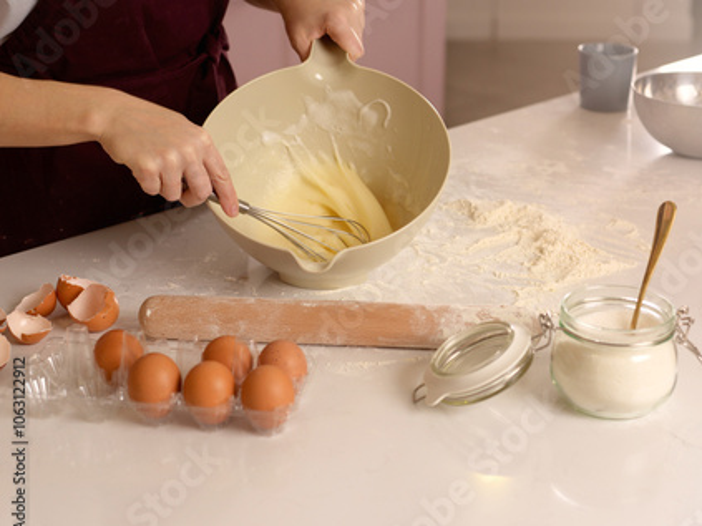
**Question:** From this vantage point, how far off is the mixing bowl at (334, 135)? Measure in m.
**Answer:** 1.431

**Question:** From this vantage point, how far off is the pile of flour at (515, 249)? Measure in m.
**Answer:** 1.415

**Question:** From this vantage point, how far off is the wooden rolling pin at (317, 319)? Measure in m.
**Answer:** 1.247

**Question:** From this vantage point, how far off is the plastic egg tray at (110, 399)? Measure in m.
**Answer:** 1.163

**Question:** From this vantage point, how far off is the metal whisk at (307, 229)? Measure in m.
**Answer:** 1.404

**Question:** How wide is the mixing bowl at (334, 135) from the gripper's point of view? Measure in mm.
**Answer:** 247

